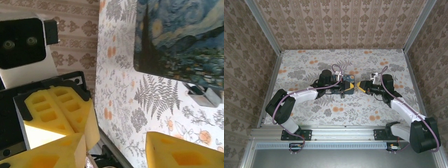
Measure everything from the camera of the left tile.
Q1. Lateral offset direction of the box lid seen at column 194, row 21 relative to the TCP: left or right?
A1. Right

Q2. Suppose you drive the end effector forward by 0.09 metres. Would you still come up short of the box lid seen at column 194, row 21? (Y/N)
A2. Y

